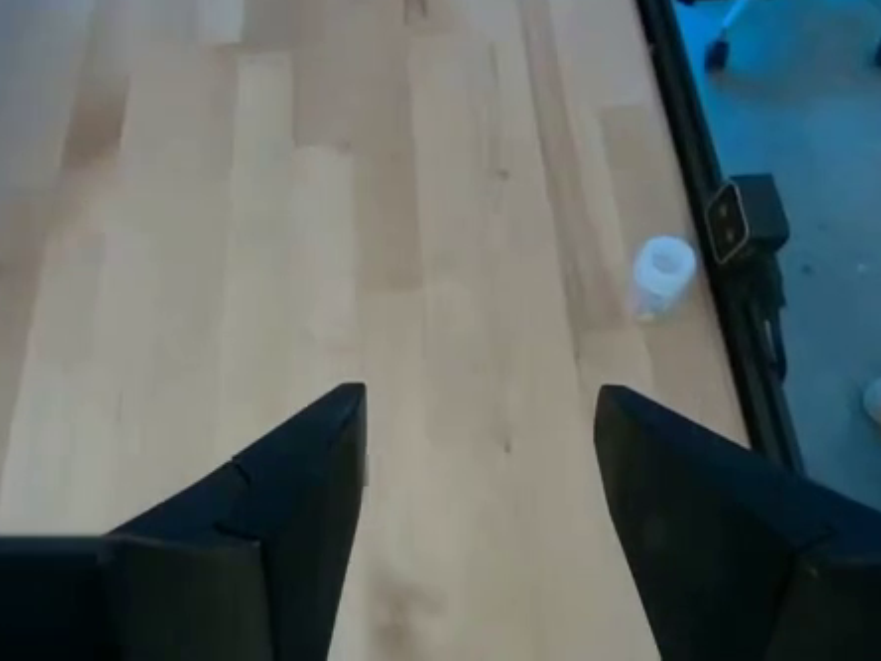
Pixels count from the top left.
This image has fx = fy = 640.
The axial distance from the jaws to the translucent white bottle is 25.8 centimeters.
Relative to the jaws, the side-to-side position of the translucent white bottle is 12.7 centimeters right.
